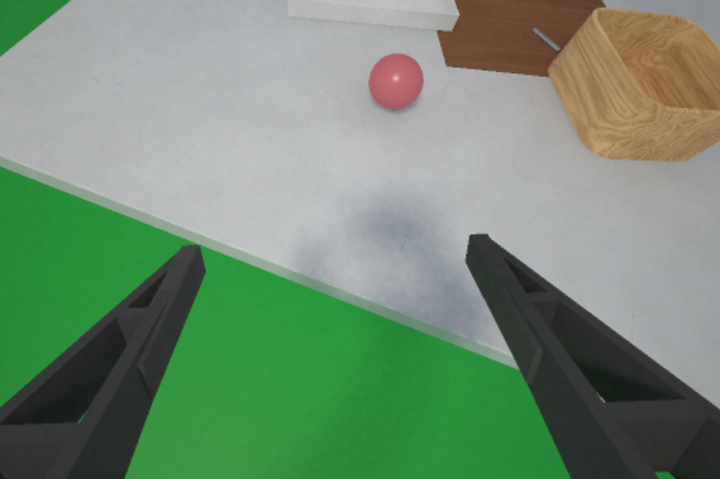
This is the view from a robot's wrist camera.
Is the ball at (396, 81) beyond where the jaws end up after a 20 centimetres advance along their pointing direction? Yes.
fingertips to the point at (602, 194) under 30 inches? Yes.
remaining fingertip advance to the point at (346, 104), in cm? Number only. 33.1
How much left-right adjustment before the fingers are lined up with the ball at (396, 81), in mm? 67 to the right
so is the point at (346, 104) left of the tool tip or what No.
